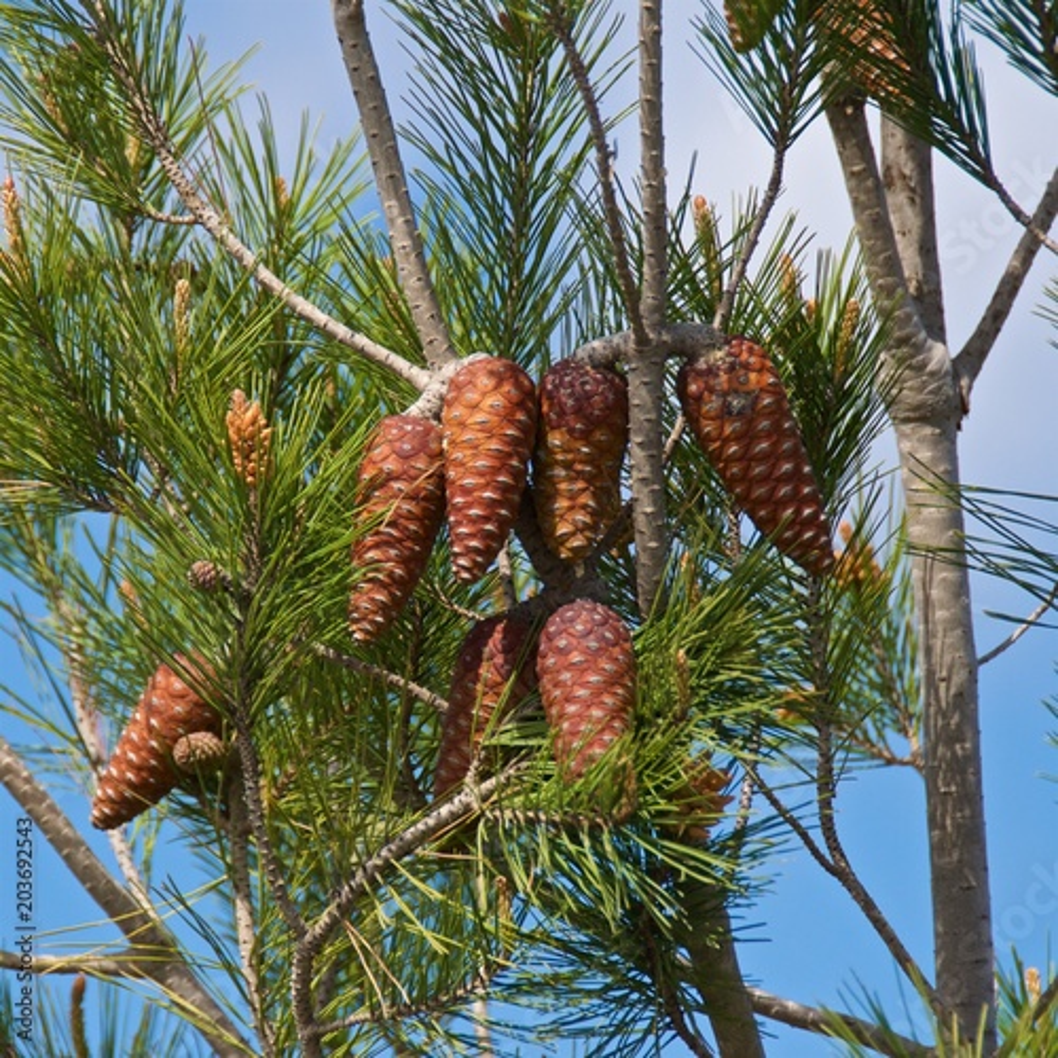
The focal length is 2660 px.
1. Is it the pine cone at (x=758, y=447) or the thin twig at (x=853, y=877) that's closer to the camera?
the pine cone
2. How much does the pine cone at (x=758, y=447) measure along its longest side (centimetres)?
9.6cm
